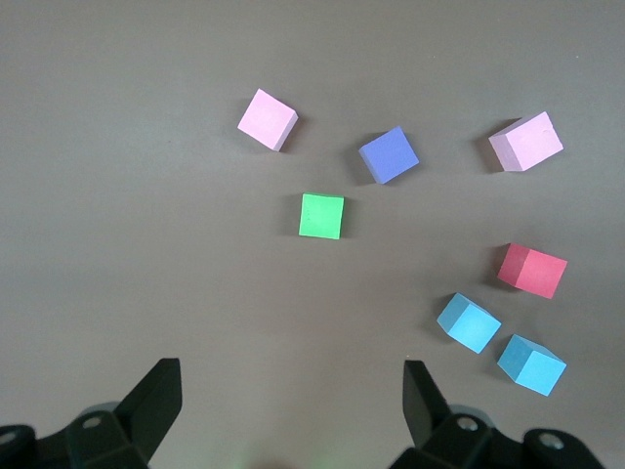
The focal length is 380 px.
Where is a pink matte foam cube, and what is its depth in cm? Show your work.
Pixel: (268, 121)
Endpoints: (248, 108), (288, 132)
Apparent size = sqrt((288 - 248)^2 + (132 - 108)^2) = 47 px
True size: about 6.5 cm
Distance = focal length * true size / apparent size = 380 * 6.5 / 47 = 52.6 cm
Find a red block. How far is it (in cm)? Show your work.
Pixel: (532, 271)
Endpoints: (525, 289), (538, 251)
Apparent size = sqrt((538 - 525)^2 + (289 - 251)^2) = 40 px
True size: about 6.0 cm
Distance = focal length * true size / apparent size = 380 * 6.0 / 40 = 57.0 cm
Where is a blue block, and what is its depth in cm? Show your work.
Pixel: (389, 155)
Endpoints: (368, 168), (408, 144)
Apparent size = sqrt((408 - 368)^2 + (168 - 144)^2) = 47 px
True size: about 6.5 cm
Distance = focal length * true size / apparent size = 380 * 6.5 / 47 = 52.6 cm
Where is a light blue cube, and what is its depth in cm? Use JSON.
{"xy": [532, 366], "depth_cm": 57.7}
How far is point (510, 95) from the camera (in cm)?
57.9
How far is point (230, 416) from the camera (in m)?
0.676
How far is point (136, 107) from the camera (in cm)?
59.4
